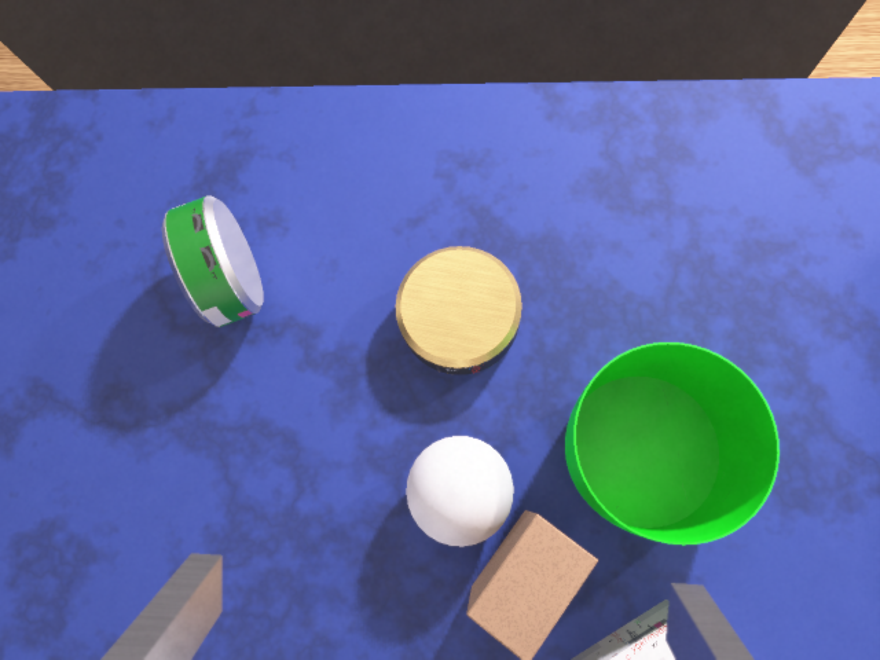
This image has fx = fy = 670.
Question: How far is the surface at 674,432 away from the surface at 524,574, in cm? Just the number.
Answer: 17.2

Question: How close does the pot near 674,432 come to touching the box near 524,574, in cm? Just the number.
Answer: 2.3

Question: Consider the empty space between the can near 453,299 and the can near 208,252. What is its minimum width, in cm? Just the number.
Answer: 9.4

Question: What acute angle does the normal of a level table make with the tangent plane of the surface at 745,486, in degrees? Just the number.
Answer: 2

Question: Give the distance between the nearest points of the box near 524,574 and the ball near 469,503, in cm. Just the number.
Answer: 0.8

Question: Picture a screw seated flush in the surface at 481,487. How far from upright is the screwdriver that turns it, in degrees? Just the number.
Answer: 26

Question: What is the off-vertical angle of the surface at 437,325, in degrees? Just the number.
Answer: 90

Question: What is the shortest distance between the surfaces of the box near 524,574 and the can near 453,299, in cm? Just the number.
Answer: 9.7

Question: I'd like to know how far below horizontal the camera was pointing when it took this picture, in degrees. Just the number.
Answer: 75

